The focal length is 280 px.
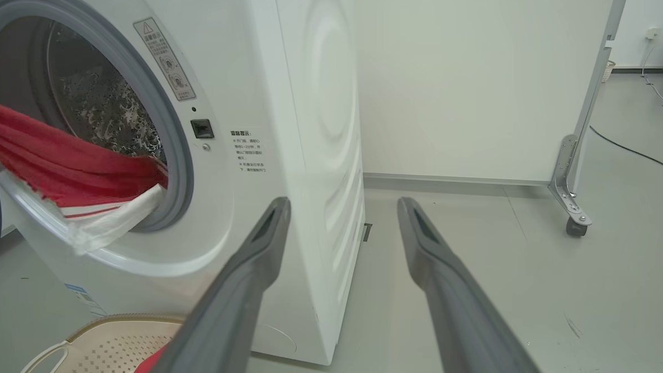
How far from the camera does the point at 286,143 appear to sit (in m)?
0.29

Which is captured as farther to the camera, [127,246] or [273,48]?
[127,246]

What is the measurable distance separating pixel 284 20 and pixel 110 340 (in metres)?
0.63

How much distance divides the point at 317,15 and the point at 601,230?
94.7 centimetres

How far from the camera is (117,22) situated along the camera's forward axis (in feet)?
0.90

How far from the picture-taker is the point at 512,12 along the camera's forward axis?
2.235ft

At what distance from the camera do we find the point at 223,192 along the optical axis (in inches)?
13.59

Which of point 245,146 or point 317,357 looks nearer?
point 245,146

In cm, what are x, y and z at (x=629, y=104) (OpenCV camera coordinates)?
(185.2, -51.1, 163.2)

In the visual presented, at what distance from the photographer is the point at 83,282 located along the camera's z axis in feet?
1.77

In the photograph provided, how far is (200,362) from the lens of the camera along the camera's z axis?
0.05 metres

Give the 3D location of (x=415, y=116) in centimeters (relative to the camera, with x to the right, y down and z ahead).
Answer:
(25.8, -21.8, 86.5)

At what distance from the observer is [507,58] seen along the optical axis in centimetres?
73.0

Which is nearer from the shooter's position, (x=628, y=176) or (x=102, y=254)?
(x=102, y=254)

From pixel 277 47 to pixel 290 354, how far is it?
0.51 m

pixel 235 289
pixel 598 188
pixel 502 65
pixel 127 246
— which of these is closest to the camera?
pixel 235 289

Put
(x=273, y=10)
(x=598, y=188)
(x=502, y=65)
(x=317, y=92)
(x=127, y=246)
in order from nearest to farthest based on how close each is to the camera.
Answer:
(x=273, y=10), (x=317, y=92), (x=127, y=246), (x=502, y=65), (x=598, y=188)

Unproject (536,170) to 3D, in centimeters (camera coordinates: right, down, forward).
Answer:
(64.4, -5.2, 85.1)

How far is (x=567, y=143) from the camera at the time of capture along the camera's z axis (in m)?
0.79

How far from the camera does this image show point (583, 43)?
2.201ft

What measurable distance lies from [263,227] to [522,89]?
2.968ft

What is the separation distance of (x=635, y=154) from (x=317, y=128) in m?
1.50

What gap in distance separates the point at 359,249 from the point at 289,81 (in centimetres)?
59.4
